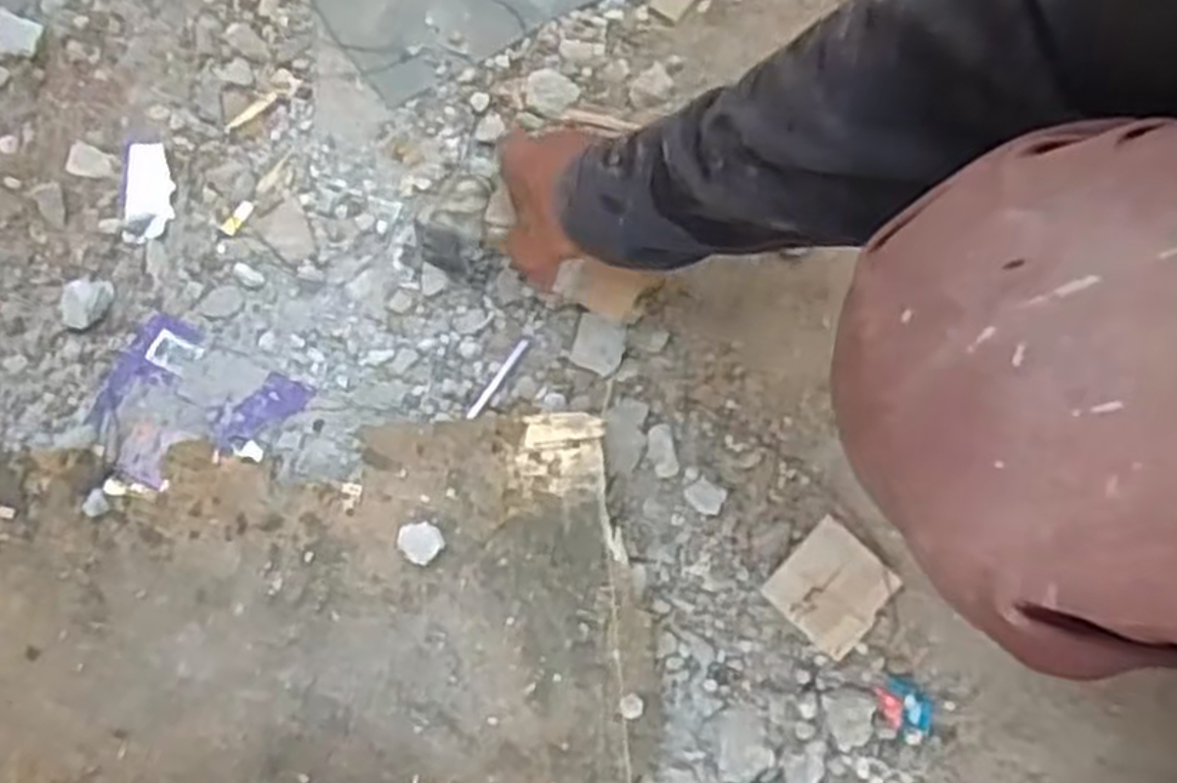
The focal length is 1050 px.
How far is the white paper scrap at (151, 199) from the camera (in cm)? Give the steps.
Opposite edges: (151, 143), (146, 243)
True span ≈ 7.3 cm
Span in the image = √((151 − 146)² + (243 − 143)²) = 100 px
Distance from the camera = focal length × true span ÷ span in the image = 1050 × 7.3 ÷ 100 = 76.7 cm
